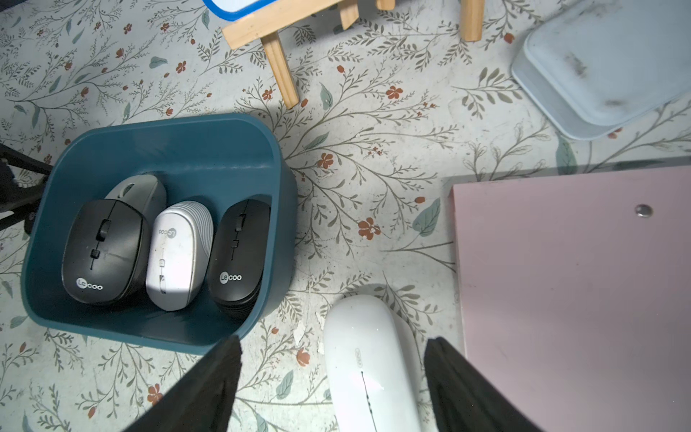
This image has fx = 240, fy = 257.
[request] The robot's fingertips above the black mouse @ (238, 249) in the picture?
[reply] No
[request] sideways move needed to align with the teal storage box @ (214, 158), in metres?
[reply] Left 0.130 metres
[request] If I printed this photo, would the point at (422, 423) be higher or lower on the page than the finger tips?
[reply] Lower
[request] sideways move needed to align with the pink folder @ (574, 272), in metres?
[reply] Right 0.157 metres
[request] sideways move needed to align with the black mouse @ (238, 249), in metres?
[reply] Left 0.083 metres
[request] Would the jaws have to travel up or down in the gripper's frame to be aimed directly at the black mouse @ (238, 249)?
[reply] Down
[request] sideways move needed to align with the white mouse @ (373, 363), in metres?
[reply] Right 0.025 metres
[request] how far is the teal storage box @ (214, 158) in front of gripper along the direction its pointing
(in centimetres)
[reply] 19.0 centimetres
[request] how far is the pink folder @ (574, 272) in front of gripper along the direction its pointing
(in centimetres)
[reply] 6.5 centimetres
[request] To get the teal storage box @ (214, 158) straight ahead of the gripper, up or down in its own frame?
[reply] Up
